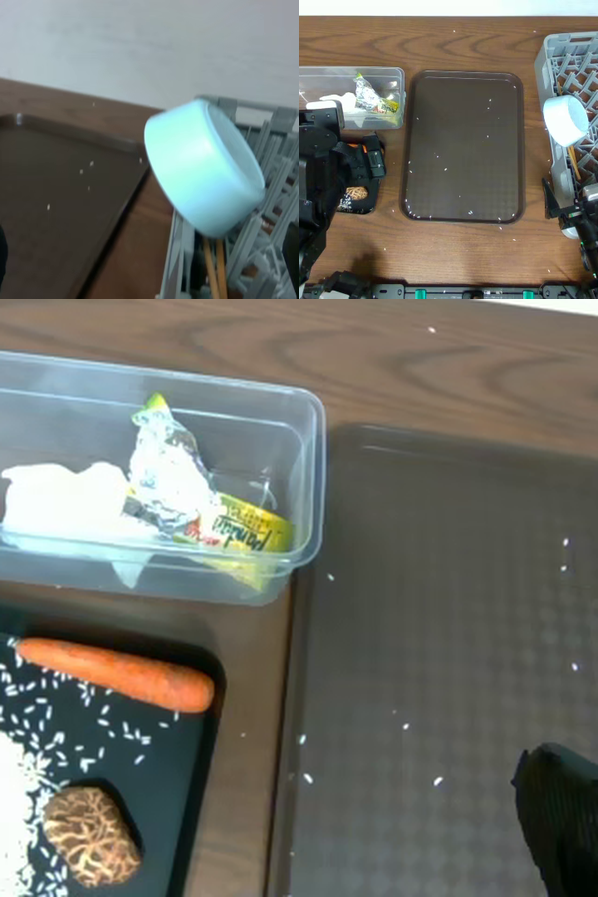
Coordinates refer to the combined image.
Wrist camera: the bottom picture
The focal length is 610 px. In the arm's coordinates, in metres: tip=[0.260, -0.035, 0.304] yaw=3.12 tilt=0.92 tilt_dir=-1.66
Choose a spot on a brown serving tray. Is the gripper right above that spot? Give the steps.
Brown serving tray: pixel (494, 637)
Where the gripper would land: (187, 839)
Gap right in the picture ≈ 0.219 m
Gap up in the picture ≈ 0.138 m
Picture right, in the arm's axes = (cos(yaw), sin(yaw)) = (cos(3.12), sin(3.12)) = (-1.000, 0.022)
Picture up, in the arm's axes = (-sin(yaw), cos(yaw)) = (-0.022, -1.000)
Move = gap right · picture right + gap up · picture up = 0.219 · (-1.000, 0.022) + 0.138 · (-0.022, -1.000) = (-0.222, -0.133) m
Target = tip + move = (0.260, -0.035) + (-0.222, -0.133) = (0.038, -0.168) m
Distance to move = √((-0.222)² + (-0.133)²) = 0.259 m
Lined up (within 0.02 m)? 0.259 ≥ 0.02, so no
